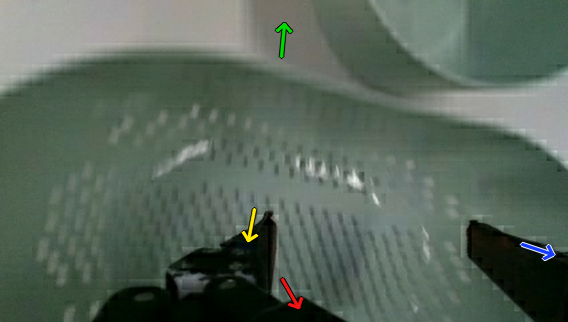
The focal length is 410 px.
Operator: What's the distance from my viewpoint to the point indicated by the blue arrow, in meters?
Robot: roughly 0.128 m
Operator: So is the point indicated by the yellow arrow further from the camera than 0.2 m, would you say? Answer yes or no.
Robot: no
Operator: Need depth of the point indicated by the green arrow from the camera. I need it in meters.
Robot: roughly 0.239 m
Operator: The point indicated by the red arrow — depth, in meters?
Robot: roughly 0.085 m
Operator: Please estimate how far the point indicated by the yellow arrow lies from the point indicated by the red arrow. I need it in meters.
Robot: roughly 0.050 m
